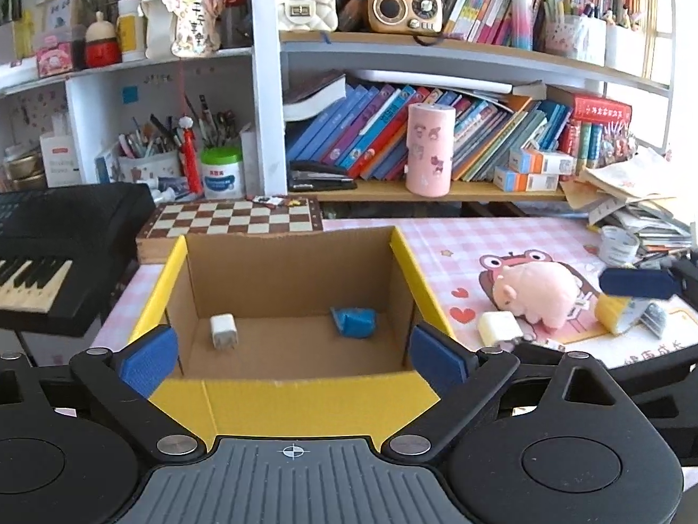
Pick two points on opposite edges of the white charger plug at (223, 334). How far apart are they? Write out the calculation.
Physical span ≈ 3.7 cm
Edge pixels: (221, 315), (226, 348)
Span in the image = sqrt((226 - 221)^2 + (348 - 315)^2) = 33 px
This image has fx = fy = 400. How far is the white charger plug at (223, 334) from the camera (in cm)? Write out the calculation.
Distance = focal length * physical span / span in the image = 400 * 3.7 / 33 = 44.8 cm
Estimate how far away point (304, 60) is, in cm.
84.9
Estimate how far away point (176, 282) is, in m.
0.39
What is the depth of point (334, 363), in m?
0.40
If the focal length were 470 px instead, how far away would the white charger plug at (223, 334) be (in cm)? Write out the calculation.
Distance = focal length * physical span / span in the image = 470 * 3.7 / 33 = 52.7 cm
